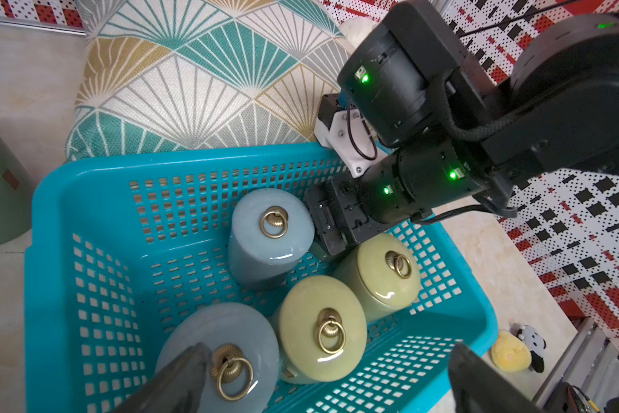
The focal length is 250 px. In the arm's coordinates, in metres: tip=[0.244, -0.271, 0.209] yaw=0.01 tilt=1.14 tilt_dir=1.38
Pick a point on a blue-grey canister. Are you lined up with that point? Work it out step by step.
Blue-grey canister: pixel (272, 224)
Where the gripper would land if it went straight down: (264, 382)
Offset right in the image ~ -0.010 m, after correcting for the viewing angle (in raw pixels, the point is right of the landing spot)
Offset up in the image ~ 0.117 m
Image right, in the arm's axes = (cos(yaw), sin(yaw)) = (cos(0.01), sin(0.01)) = (1.000, 0.010)
Image up, in the arm's axes = (-sin(yaw), cos(yaw)) = (-0.010, 1.000)
Move = offset right * image right + offset up * image up = -0.010 * (1.000, 0.010) + 0.117 * (-0.010, 1.000) = (-0.011, 0.117) m
New position = tip + move = (0.244, -0.271) + (-0.011, 0.117) = (0.233, -0.154) m
Length of the move = sqrt((-0.011)**2 + 0.117**2) = 0.118 m
Lined up (within 0.02 m)? 0.118 >= 0.02, so no
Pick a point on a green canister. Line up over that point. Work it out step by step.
Green canister: pixel (317, 320)
Where the gripper would land if it went straight down: (264, 382)
Offset right in the image ~ 0.036 m
Offset up in the image ~ 0.042 m
Image right, in the arm's axes = (cos(yaw), sin(yaw)) = (cos(0.01), sin(0.01)) = (1.000, 0.010)
Image up, in the arm's axes = (-sin(yaw), cos(yaw)) = (-0.010, 1.000)
Move = offset right * image right + offset up * image up = 0.036 * (1.000, 0.010) + 0.042 * (-0.010, 1.000) = (0.036, 0.042) m
New position = tip + move = (0.244, -0.271) + (0.036, 0.042) = (0.280, -0.229) m
Length of the move = sqrt(0.036**2 + 0.042**2) = 0.055 m
Lined up before the move (within 0.02 m)? 0.055 >= 0.02, so no
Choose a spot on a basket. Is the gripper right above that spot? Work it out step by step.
Basket: pixel (126, 265)
Where the gripper would land if it went straight down: (264, 382)
Offset right in the image ~ -0.130 m
Offset up in the image ~ 0.092 m
Image right, in the arm's axes = (cos(yaw), sin(yaw)) = (cos(0.01), sin(0.01)) = (1.000, 0.010)
Image up, in the arm's axes = (-sin(yaw), cos(yaw)) = (-0.010, 1.000)
Move = offset right * image right + offset up * image up = -0.130 * (1.000, 0.010) + 0.092 * (-0.010, 1.000) = (-0.131, 0.091) m
New position = tip + move = (0.244, -0.271) + (-0.131, 0.091) = (0.113, -0.180) m
Length of the move = sqrt((-0.131)**2 + 0.091**2) = 0.160 m
Lined up (within 0.02 m)? 0.160 >= 0.02, so no
